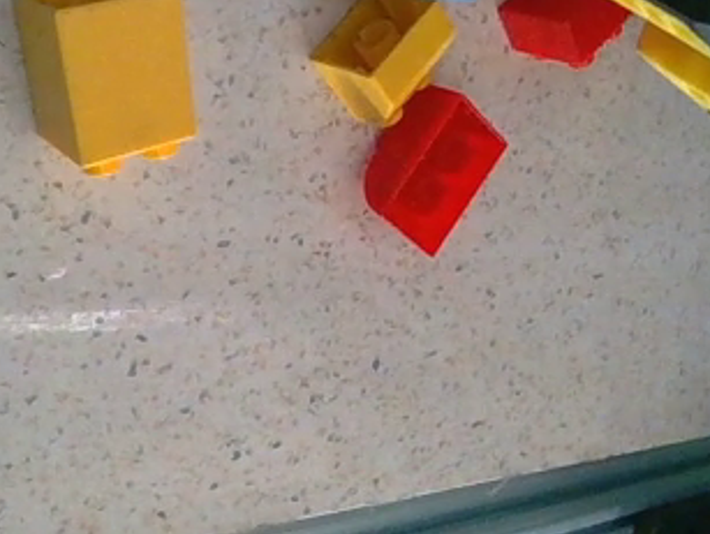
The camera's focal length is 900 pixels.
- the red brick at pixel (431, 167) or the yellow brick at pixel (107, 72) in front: The yellow brick.
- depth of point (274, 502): 33.6 centimetres.
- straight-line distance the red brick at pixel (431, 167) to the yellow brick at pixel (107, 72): 12.3 centimetres.
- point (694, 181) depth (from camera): 43.1 centimetres.
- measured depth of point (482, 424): 39.6 centimetres.
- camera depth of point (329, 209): 30.2 centimetres.
